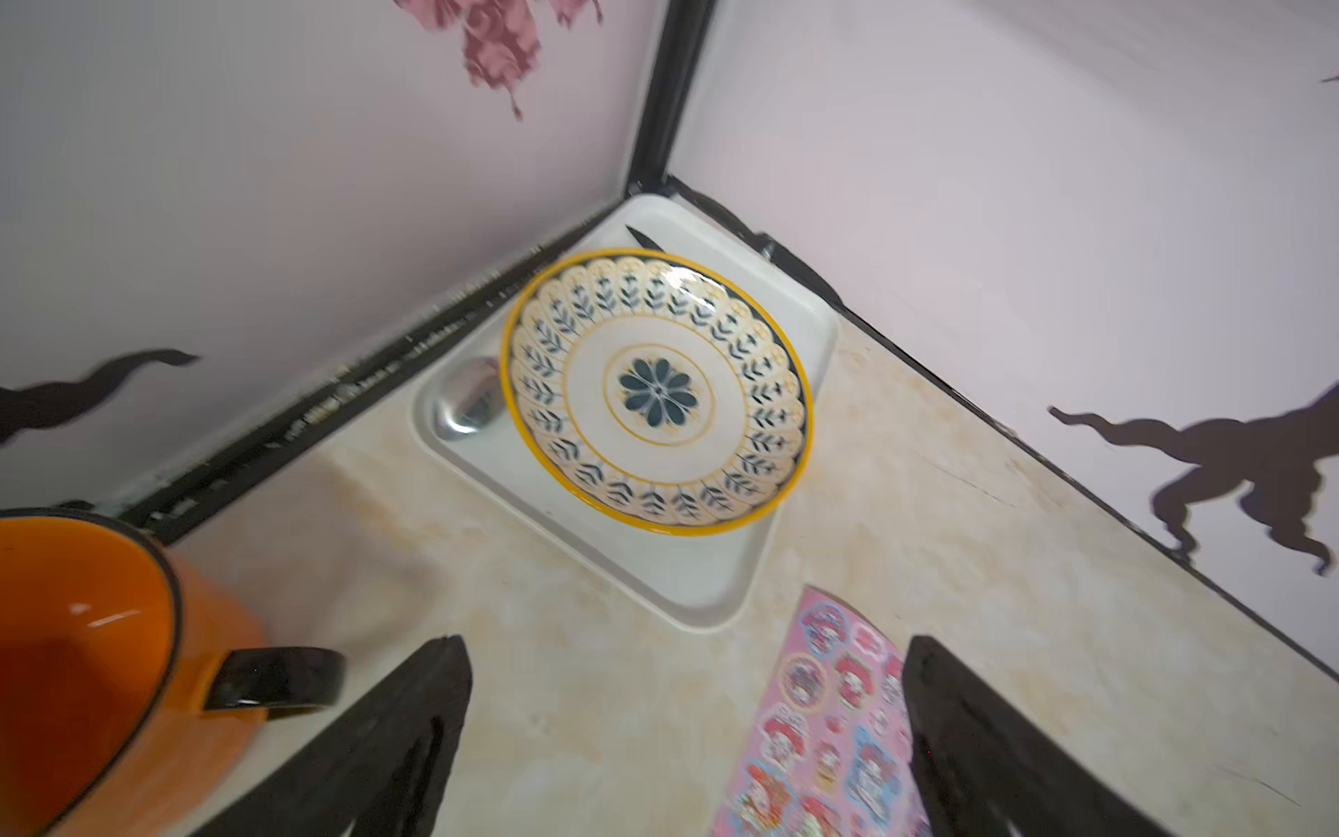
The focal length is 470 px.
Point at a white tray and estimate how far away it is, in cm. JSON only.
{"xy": [690, 577], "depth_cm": 25.9}
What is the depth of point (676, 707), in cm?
22.8
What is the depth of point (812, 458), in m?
0.34
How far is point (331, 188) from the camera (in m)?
0.25
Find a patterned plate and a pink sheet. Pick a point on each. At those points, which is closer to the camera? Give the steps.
Patterned plate: pixel (653, 376), depth ≈ 31.7 cm
Pink sheet: pixel (820, 780), depth ≈ 22.7 cm
Depths: 22.7 < 31.7
Closer: pink sheet
